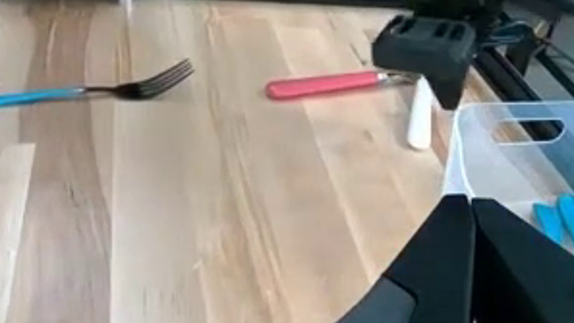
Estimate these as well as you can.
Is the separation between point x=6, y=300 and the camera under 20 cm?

no

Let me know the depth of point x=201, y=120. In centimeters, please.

46.8 cm

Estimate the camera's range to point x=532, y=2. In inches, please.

14.3 in

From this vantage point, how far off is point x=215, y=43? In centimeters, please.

55.8 cm

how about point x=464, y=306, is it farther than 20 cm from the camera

no

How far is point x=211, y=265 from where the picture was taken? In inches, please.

14.3 in

